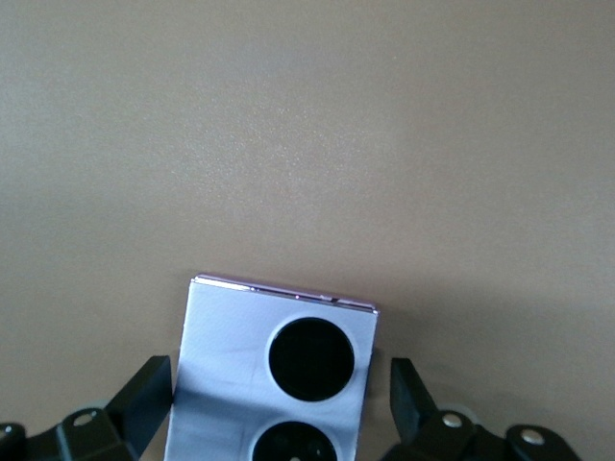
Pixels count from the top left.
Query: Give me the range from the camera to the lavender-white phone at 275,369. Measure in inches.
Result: 5.6 in
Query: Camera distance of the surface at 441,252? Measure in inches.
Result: 6.1 in
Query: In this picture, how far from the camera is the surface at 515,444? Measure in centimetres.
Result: 9.5 cm
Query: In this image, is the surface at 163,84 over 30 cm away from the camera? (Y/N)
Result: N
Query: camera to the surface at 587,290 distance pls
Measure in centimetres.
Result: 15.1 cm
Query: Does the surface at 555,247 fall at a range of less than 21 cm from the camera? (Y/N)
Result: Y
